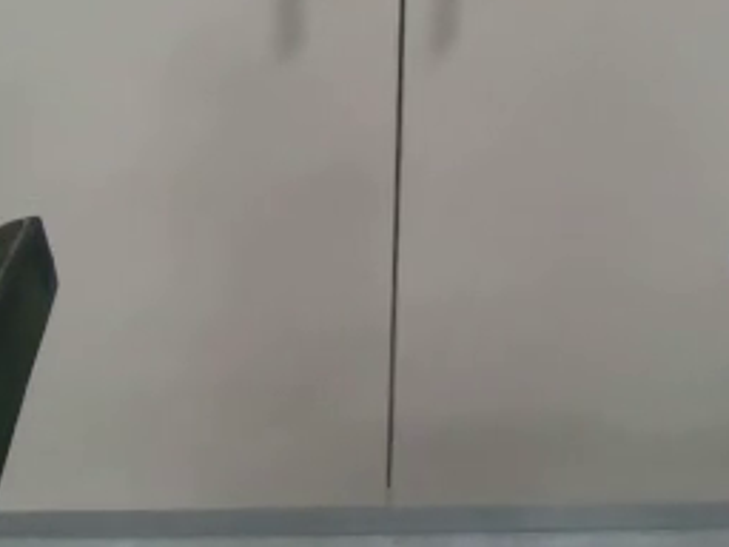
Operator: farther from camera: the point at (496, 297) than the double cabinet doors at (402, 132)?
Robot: Yes
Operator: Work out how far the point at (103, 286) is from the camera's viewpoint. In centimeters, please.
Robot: 61.1 cm
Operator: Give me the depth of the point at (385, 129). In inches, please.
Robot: 21.5 in
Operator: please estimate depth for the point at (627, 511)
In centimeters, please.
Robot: 86.3 cm
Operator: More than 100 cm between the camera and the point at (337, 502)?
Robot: No
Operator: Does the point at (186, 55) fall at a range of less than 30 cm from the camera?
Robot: No
